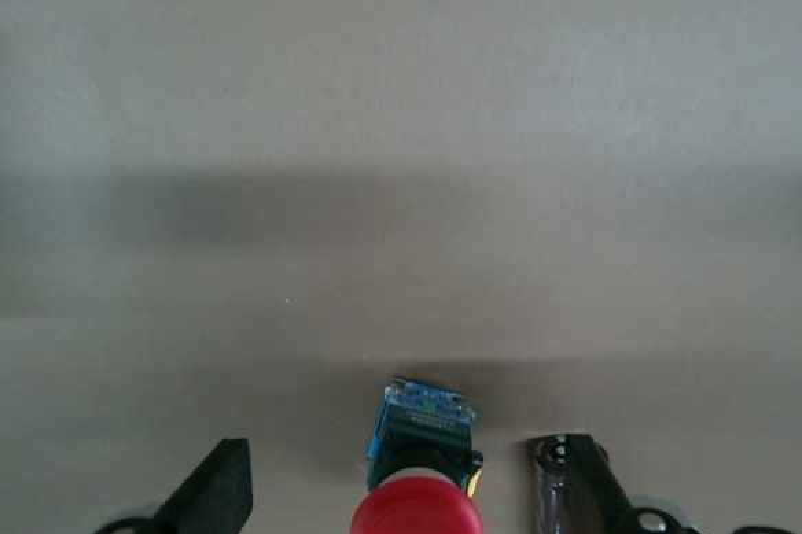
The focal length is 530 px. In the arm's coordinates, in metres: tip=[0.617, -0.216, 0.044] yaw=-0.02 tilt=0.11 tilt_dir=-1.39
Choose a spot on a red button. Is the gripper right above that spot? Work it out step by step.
Red button: at (416, 533)
Where the gripper would land: (410, 448)
Error right in the picture ≈ 0.002 m
Error up in the picture ≈ -0.012 m
Picture right, in the arm's axes = (cos(yaw), sin(yaw)) = (cos(-0.02), sin(-0.02)) = (1.000, -0.020)
Picture up, in the arm's axes = (-sin(yaw), cos(yaw)) = (0.020, 1.000)
Move = error right × picture right + error up × picture up = 0.002 × (1.000, -0.020) + (-0.012) × (0.020, 1.000) = (0.002, -0.012) m
New position = tip + move = (0.617, -0.216) + (0.002, -0.012) = (0.619, -0.228) m
Distance to move = √(0.002² + (-0.012)²) = 0.012 m
Lined up (within 0.02 m)? 0.012 < 0.02, so yes
